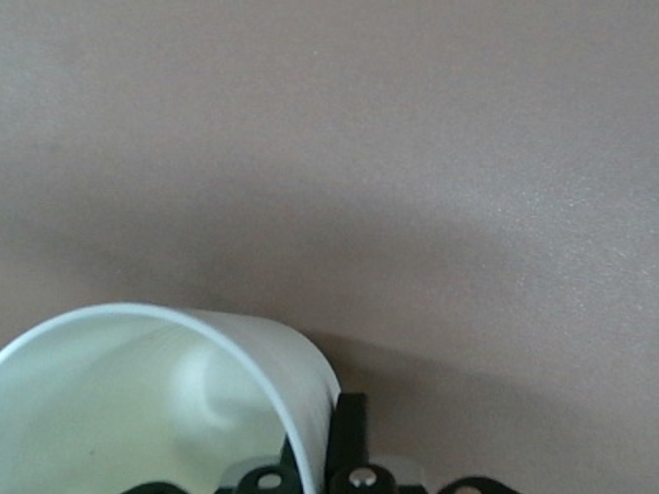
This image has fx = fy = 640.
Input: How far into the scene is the spot at pixel (262,17), counting from the camera?
A. 0.375m
B. 0.211m
Output: B
Input: Calculate the distance from the spot at pixel (424,397) to the spot at pixel (262,17).
A. 0.460m
B. 0.135m
C. 0.249m
Output: B
Input: Tell me the distance between the camera and the spot at pixel (60,478).
A. 0.104m
B. 0.160m
Output: B
